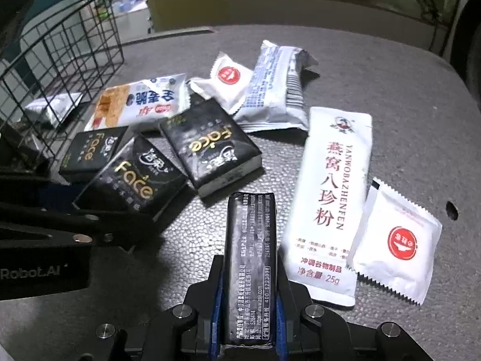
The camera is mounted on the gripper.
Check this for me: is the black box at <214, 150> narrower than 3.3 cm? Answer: no
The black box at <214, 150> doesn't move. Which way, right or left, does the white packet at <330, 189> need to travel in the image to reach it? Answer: left
